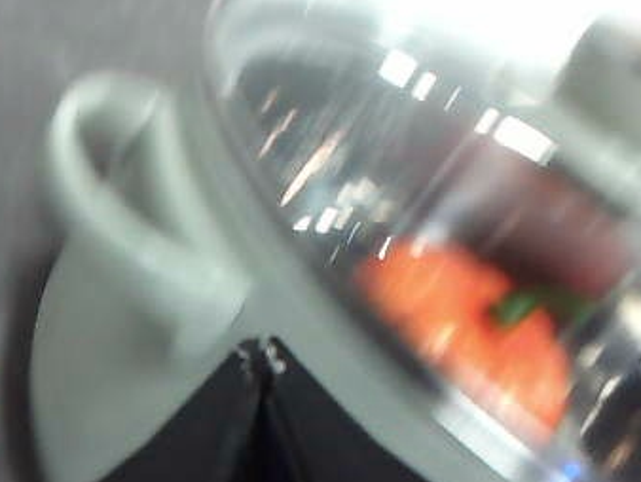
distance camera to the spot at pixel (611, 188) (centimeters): 25
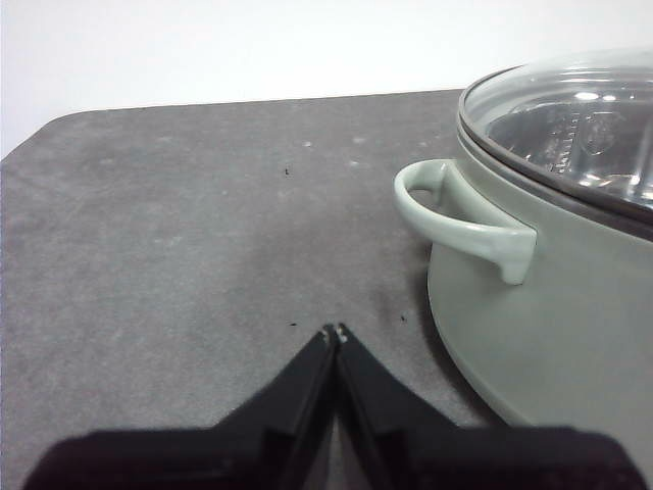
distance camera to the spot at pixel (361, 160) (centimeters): 52
